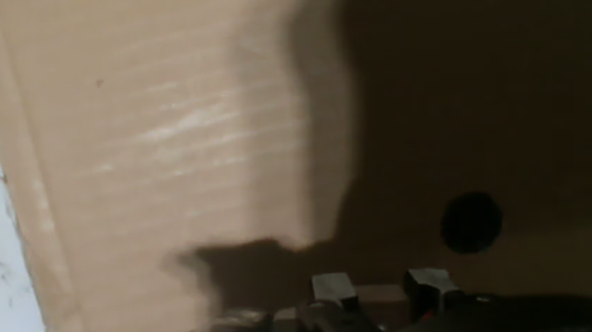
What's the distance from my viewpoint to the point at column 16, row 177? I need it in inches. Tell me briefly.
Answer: It's roughly 8.8 inches from the lens.
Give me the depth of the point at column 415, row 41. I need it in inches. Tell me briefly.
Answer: Roughly 8.8 inches.
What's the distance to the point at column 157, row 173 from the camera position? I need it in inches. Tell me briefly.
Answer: Close to 8.8 inches.
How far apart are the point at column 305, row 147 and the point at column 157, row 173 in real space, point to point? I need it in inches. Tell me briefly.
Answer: Close to 2.1 inches.
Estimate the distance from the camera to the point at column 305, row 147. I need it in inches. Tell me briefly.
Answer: Estimated at 8.8 inches.
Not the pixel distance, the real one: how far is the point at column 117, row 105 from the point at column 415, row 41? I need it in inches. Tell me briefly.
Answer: ~4.2 inches
